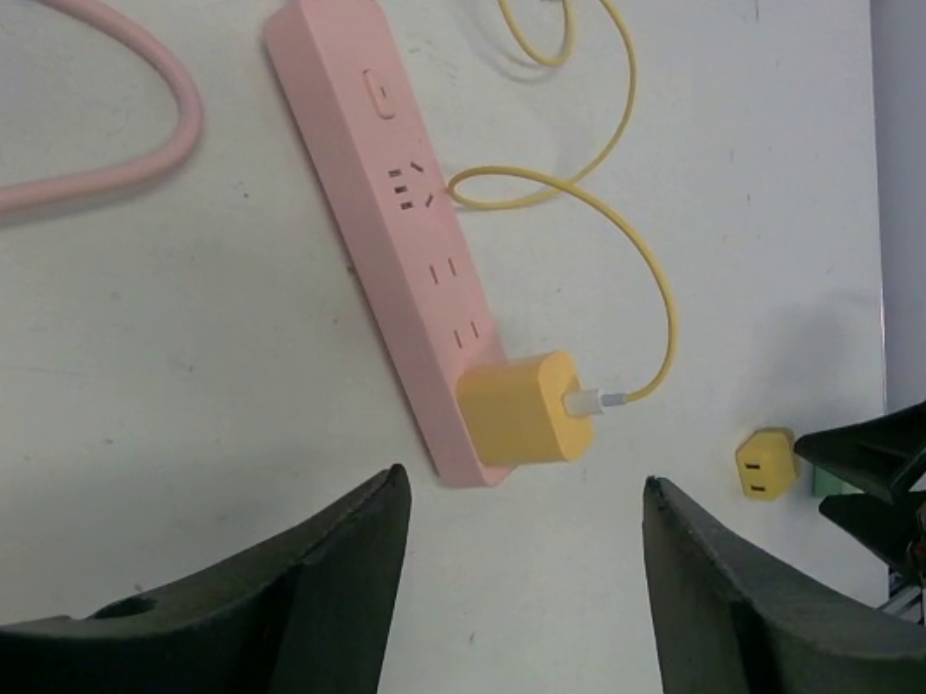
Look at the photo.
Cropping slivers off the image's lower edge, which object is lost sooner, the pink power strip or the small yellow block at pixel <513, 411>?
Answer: the small yellow block
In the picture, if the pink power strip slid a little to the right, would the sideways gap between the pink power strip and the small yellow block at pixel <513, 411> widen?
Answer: no
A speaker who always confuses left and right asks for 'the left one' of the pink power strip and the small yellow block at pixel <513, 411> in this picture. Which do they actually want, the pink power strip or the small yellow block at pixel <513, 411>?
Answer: the small yellow block
